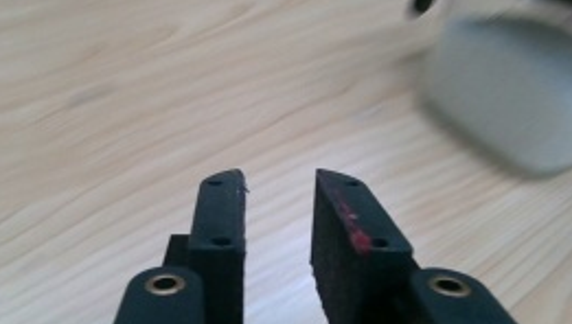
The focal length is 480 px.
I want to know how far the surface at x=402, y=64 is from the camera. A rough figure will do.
10 in
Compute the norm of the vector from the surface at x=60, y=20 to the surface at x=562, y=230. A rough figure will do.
10 in
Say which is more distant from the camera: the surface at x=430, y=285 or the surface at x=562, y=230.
the surface at x=562, y=230
